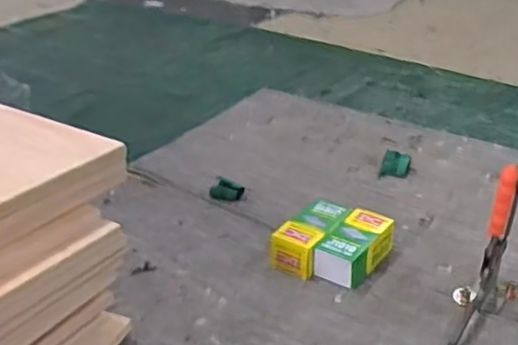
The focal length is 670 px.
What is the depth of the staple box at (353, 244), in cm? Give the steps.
Edges: (385, 216), (324, 280)
Physical size ≈ 12.7 cm
Size in the image = √((385 − 324)² + (280 − 216)²) = 88 px
Depth = focal length × physical size ÷ size in the image = 670 × 12.7 ÷ 88 = 96.7 cm
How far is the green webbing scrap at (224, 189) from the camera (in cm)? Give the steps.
Edges: (209, 190), (245, 189)
Physical size ≈ 5.9 cm
Size in the image = √((245 − 209)² + (190 − 189)²) = 36 px
Depth = focal length × physical size ÷ size in the image = 670 × 5.9 ÷ 36 = 109.8 cm
